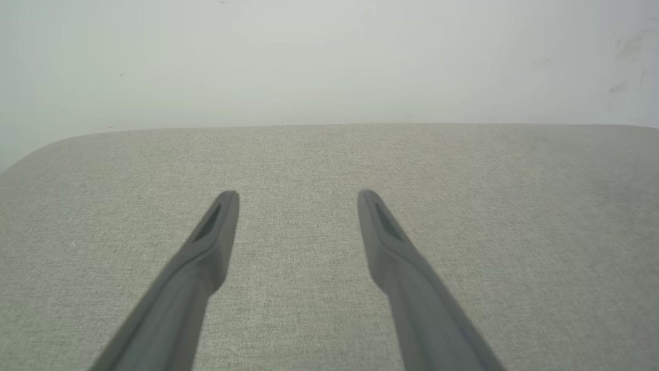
point 2,228 camera depth: 25.8cm.
camera range to point 11,69: 52.3cm.
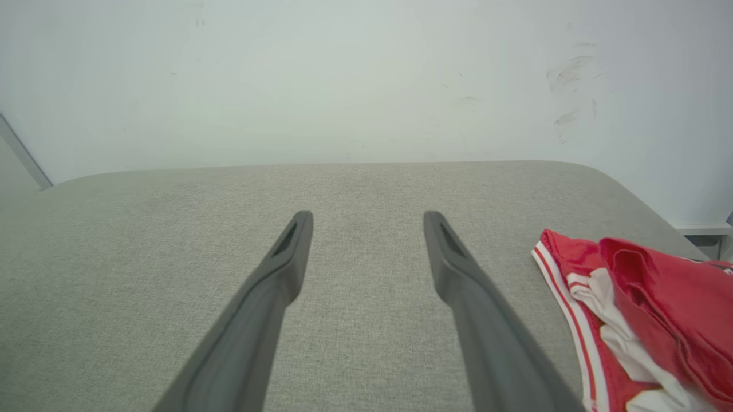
the garment seen at 641,309 camera depth: 18.0cm.
camera range to point 604,189: 39.5cm.
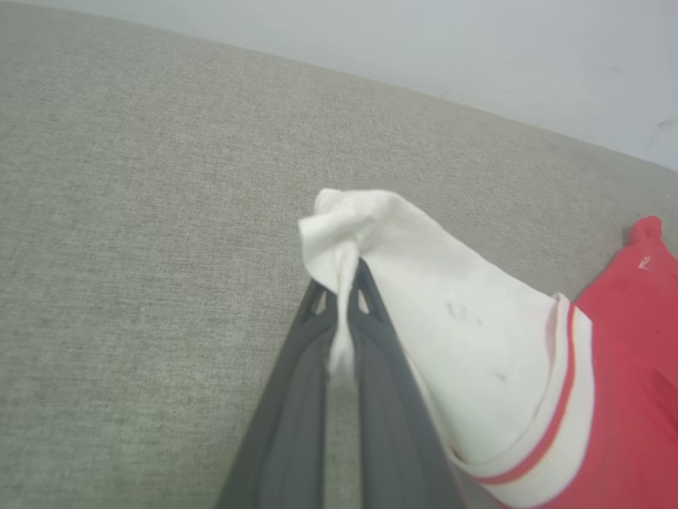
point 410,54 camera depth: 53.5cm.
camera range to point 69,184: 19.4cm.
